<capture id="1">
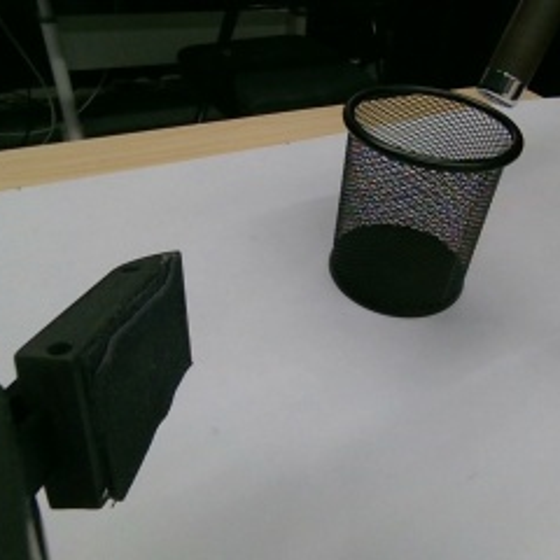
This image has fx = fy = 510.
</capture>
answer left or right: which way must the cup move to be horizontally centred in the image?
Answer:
left
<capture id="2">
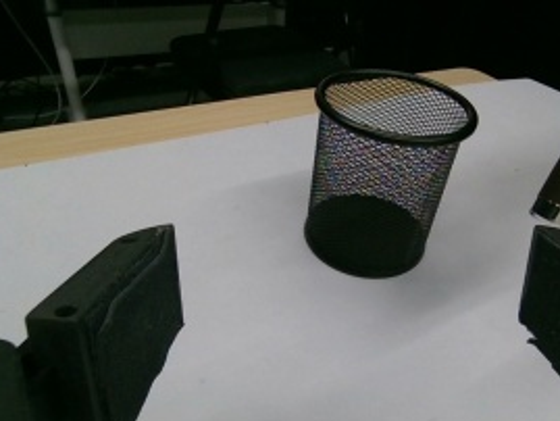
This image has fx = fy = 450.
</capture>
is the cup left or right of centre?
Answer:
right
